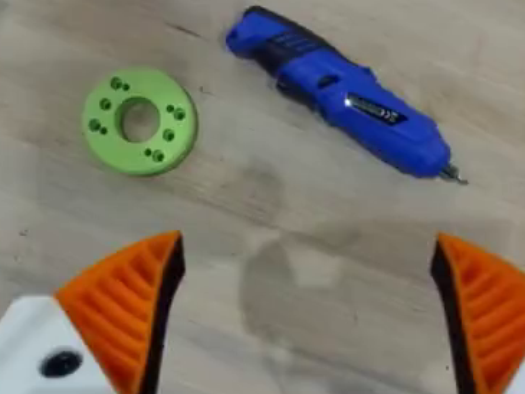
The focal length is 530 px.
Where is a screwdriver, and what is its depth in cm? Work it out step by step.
Pixel: (341, 94)
Opposite edges: (236, 20), (456, 170)
Size in the image = √((456 − 236)² + (170 − 20)²) = 266 px
Physical size ≈ 21.8 cm
Distance = focal length × physical size / size in the image = 530 × 21.8 / 266 = 43.4 cm
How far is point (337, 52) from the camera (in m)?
0.42
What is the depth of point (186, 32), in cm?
44.7
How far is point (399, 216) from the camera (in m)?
0.45
